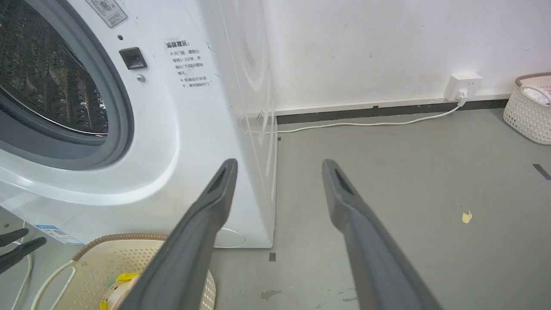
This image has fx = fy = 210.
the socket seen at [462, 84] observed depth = 0.75 metres
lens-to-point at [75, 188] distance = 0.41 metres
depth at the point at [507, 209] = 0.54 metres
